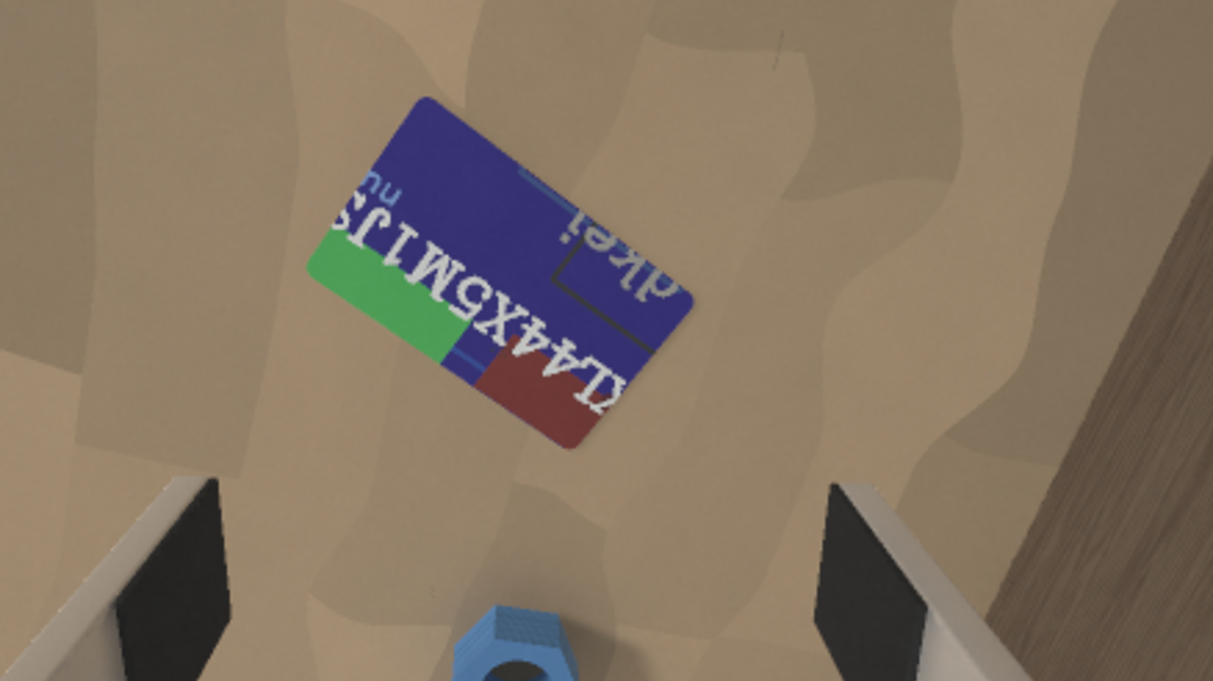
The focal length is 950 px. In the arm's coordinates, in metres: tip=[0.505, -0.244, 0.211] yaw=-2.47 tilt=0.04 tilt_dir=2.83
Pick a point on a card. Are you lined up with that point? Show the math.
Card: pixel (497, 275)
Spot straight below the gripper: (516, 296)
Offset right in the image ≈ -0.005 m
Offset up in the image ≈ 0.005 m
Image right, in the arm's axes = (cos(yaw), sin(yaw)) = (cos(-2.47), sin(-2.47)) = (-0.783, -0.622)
Image up, in the arm's axes = (-sin(yaw), cos(yaw)) = (0.622, -0.783)
Move = offset right × image right + offset up × image up = -0.005 × (-0.783, -0.622) + 0.005 × (0.622, -0.783) = (0.007, -0.001) m
Goal = tip + move = (0.505, -0.244) + (0.007, -0.001) = (0.512, -0.245) m
Distance to move = √(0.007² + (-0.001)²) = 0.007 m
Lined up (within 0.02 m)? 0.007 < 0.02, so yes
